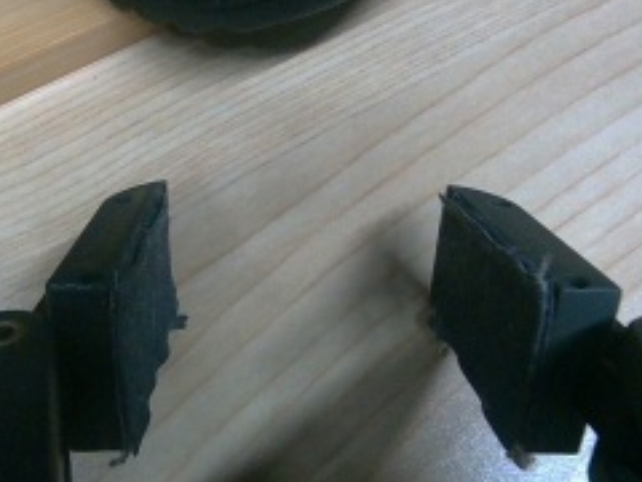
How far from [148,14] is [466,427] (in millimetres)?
98

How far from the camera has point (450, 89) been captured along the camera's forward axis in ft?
0.44

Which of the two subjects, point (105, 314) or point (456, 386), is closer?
point (105, 314)

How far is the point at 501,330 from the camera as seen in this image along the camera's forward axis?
0.08 meters

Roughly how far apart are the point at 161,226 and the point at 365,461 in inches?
2.05

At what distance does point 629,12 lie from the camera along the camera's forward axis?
149 mm

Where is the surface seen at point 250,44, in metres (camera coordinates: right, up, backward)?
(-0.017, 0.046, -0.132)

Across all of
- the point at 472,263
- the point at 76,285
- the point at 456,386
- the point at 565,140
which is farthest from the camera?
the point at 565,140

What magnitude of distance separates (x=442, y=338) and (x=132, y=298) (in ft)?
0.20

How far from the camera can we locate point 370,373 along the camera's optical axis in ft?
0.35

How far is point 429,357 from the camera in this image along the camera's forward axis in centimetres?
10.8

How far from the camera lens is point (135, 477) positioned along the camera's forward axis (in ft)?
0.31

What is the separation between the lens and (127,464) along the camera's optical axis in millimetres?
95

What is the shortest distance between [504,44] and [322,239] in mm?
68

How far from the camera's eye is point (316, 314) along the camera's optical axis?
10.9 centimetres

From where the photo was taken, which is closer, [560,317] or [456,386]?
[560,317]

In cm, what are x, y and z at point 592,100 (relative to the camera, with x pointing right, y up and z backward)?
(6.0, 3.2, -13.6)

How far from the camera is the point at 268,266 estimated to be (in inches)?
4.38

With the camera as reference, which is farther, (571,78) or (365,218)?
(571,78)

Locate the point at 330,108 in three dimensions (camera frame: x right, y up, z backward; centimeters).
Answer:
(0.2, 2.9, -12.7)

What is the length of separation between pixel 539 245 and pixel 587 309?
11 mm

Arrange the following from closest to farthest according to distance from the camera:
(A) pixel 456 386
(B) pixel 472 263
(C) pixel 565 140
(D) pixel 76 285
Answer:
(D) pixel 76 285 → (B) pixel 472 263 → (A) pixel 456 386 → (C) pixel 565 140

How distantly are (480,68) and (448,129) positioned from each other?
0.065 feet
